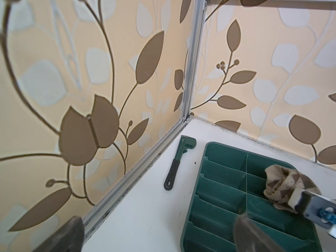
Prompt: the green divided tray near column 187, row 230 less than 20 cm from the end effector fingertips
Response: no

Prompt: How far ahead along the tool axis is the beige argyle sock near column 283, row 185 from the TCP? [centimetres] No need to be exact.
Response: 19 cm more.

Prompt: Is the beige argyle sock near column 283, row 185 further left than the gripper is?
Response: no

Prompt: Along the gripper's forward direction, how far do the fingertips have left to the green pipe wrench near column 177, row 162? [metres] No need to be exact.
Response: Roughly 0.35 m ahead of the tips.

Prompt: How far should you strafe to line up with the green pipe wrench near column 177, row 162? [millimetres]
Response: About 65 mm right, I think.

